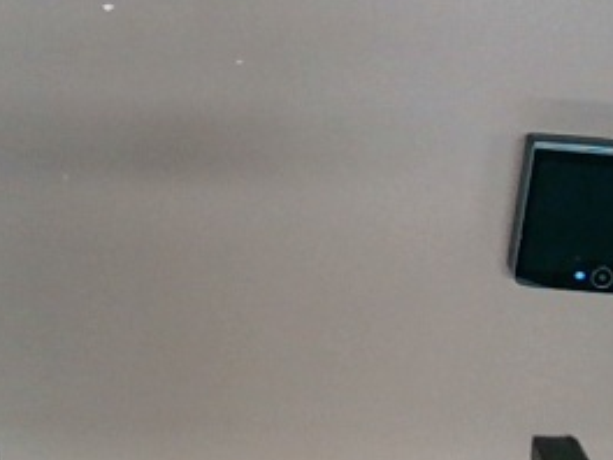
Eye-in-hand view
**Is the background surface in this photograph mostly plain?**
Yes, it is mostly plain.

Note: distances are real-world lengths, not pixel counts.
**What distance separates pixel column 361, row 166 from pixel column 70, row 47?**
Roughly 164 mm in a straight line.

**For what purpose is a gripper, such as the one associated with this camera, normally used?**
Grasping and holding objects.

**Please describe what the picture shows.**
The picture shows a plain greyish surface with a dark, glossy, flat device partly visible at the right edge and a small black object at the bottom right.

